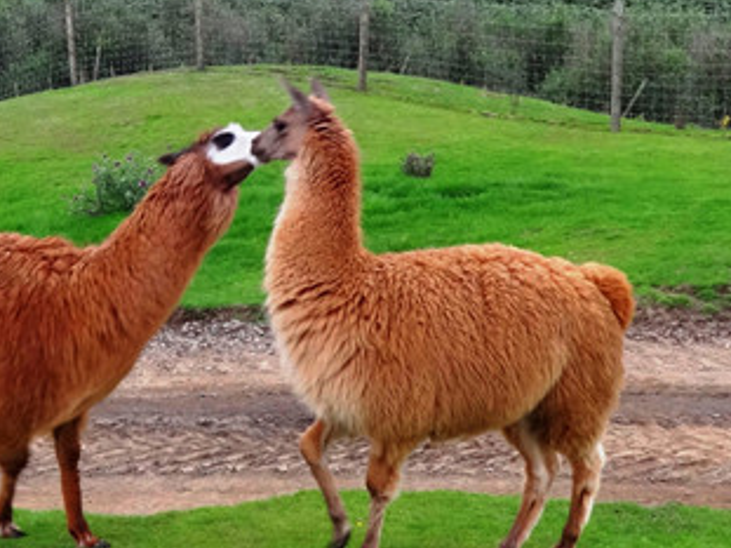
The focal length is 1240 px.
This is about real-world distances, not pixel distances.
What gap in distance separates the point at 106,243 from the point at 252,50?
21.8 metres

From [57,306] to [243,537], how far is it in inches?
79.6

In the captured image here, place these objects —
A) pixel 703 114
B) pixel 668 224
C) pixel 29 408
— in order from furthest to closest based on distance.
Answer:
1. pixel 703 114
2. pixel 668 224
3. pixel 29 408

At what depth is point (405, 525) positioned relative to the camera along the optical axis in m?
8.61

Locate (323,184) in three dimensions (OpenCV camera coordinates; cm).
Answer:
(-26, -54, 754)

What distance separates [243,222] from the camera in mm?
18003

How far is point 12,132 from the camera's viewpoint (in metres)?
22.5

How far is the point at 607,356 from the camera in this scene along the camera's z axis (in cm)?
772

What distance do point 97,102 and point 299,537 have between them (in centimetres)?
1699

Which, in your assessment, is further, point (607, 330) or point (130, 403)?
point (130, 403)

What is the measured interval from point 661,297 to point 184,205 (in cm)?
847

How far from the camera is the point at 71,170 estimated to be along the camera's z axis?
19.9m

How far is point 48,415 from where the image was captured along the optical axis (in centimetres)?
741

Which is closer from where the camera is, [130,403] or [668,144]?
[130,403]

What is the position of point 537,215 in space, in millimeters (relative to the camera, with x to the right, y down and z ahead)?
(2339, -803, 17242)

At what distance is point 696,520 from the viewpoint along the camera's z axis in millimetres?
8803

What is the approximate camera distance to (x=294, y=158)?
7.65 metres

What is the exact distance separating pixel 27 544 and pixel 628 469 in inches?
205

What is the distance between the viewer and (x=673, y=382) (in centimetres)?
1278

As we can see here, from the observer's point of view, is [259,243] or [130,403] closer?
[130,403]

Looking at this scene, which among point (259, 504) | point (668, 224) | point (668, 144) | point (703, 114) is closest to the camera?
point (259, 504)

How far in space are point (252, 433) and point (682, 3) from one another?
33.3m

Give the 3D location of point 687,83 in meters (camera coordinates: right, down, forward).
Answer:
(6.45, -3.82, 25.58)
